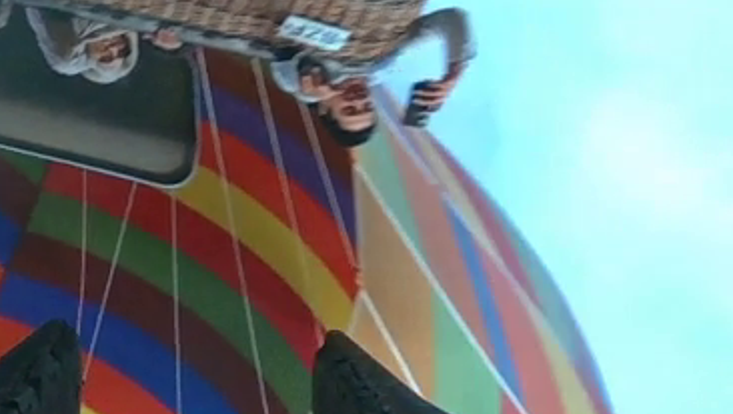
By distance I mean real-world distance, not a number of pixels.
Between point (657,129) and point (33,357), the distance is 5 inches.
Between point (265,311) and point (619,31), the distance is 3 inches.
Between point (587,319) and point (485,5), the distance is 3 inches.
The photo places point (327,235) at a depth of 6 inches.
From the viewpoint of this photo, point (657,129) is 7 inches away.
Seen from the camera, point (485,5) lies at a depth of 6 inches.
